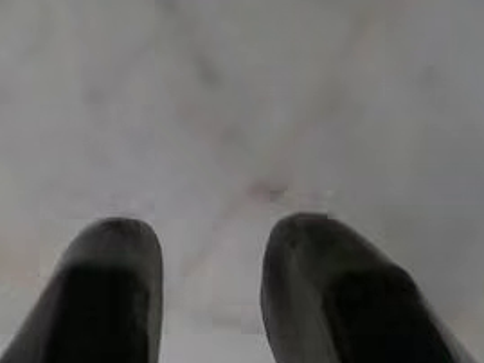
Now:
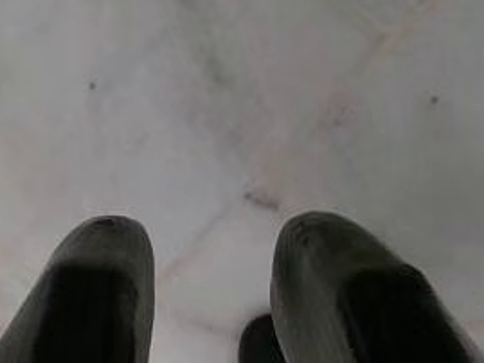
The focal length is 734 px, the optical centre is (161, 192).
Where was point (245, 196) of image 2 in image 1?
[249, 190]
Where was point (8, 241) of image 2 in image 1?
[21, 259]
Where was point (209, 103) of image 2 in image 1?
[203, 103]
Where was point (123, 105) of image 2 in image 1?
[119, 114]
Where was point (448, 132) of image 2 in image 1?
[443, 104]
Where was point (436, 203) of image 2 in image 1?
[438, 176]
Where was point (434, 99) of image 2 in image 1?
[425, 74]
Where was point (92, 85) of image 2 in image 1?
[87, 98]
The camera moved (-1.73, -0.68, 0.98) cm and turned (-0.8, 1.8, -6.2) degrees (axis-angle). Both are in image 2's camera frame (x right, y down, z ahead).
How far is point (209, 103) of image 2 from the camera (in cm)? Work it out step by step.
Same point in image 1: (203, 103)
Lens distortion: small
With the camera's turn undone = (203, 103) rotated by (0.8, -1.8, 6.2) degrees = (190, 97)
Disparity in x = 190 − 209 = -19 px
Pixels from centre = 190 − 161 = 29 px
Depth = (focal length × move right − pixels from centre × move ahead) ÷ disparity = (734 × (-1.73) − 29 × 0.98) ÷ (-19) = (-1269.82 − 28.42) ÷ (-19) = -1298.24 ÷ (-19) = 68.3 cm
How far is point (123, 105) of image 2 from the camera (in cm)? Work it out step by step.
Same point in image 1: (119, 114)
Lens distortion: small
With the camera's turn undone = (119, 114) rotated by (0.8, -1.8, 6.2) degrees = (105, 98)
Disparity in x = 105 − 123 = -18 px
Pixels from centre = 105 − 161 = -56 px
Depth = (focal length × move right − pixels from centre × move ahead) ÷ disparity = (734 × (-1.73) − (-56) × 0.98) ÷ (-18) = (-1269.82 − (-54.88)) ÷ (-18) = -1214.94 ÷ (-18) = 67.5 cm
